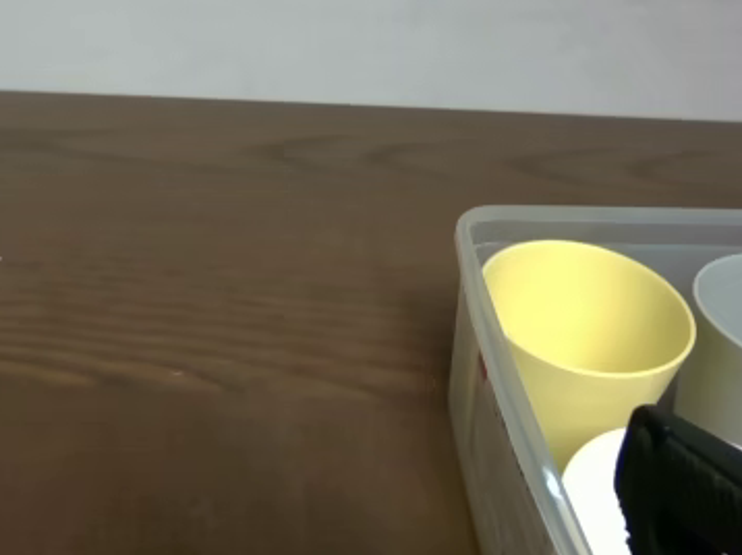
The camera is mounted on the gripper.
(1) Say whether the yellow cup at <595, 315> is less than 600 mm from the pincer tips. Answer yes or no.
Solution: yes
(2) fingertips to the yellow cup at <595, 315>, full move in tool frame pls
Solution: right 127 mm, then down 92 mm, then forward 159 mm
